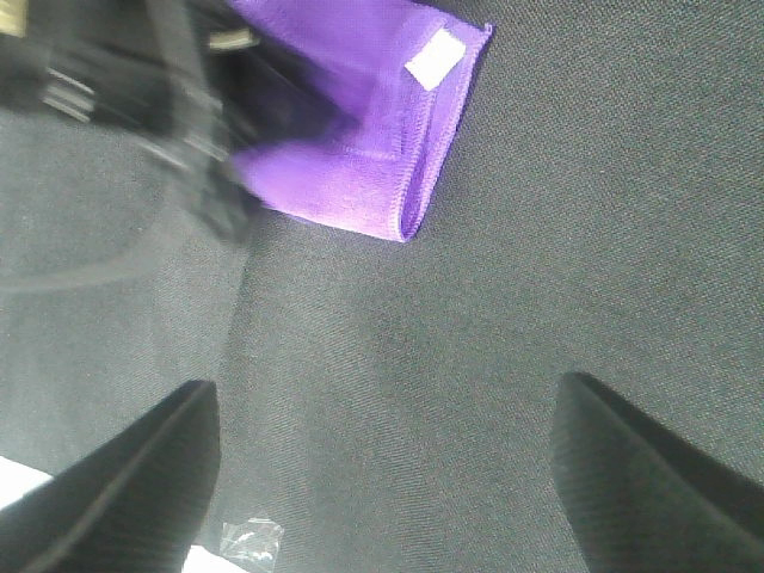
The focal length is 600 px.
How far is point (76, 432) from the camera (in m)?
0.445
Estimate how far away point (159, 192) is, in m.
0.389
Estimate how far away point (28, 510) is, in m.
0.073
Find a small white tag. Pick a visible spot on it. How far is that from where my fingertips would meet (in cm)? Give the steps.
Where the fingertips would meet: at (383, 421), depth ≈ 12.0 cm
Small white tag: at (444, 50), depth ≈ 30.1 cm
Ahead = object depth − fingertip depth = 30.1 − 12.0 = 18.1 cm
Right of the fingertips ≈ 3.1 cm
Down from the fingertips ≈ -13.9 cm
Distance = √(ahead² + right² + down²) = √(18.1² + 3.1² + (-13.9)²) = 23.0 cm
